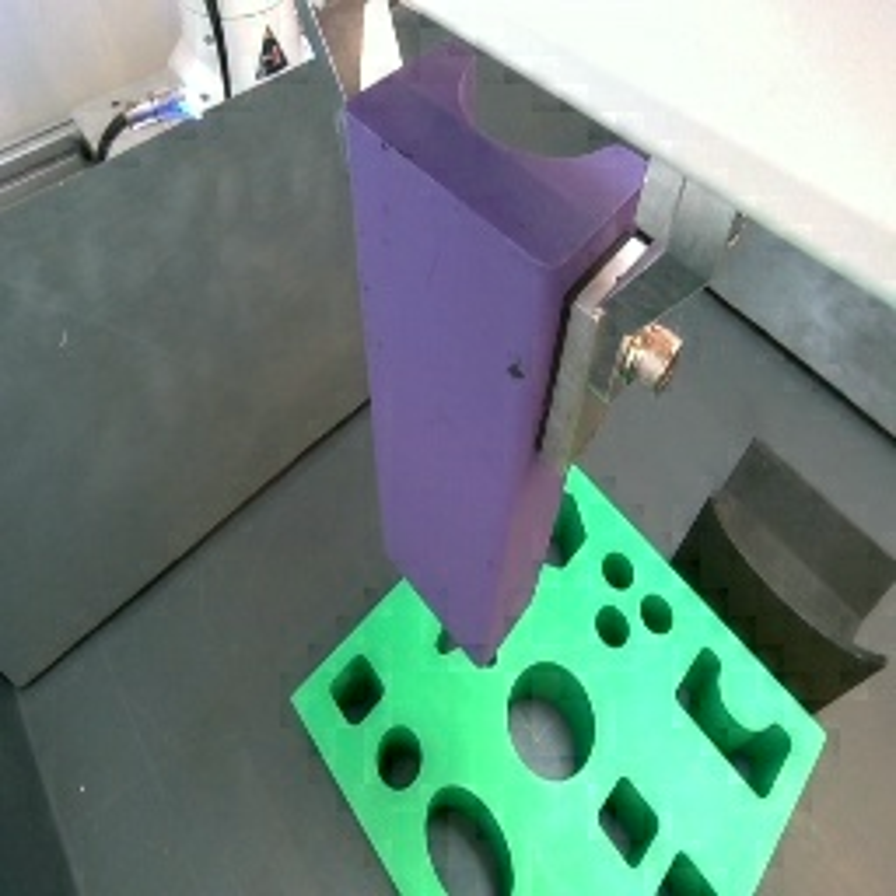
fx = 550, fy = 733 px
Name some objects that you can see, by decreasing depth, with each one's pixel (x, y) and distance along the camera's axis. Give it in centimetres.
- black curved block: [792, 575]; 41.0 cm
- green board with holes: [621, 740]; 31.2 cm

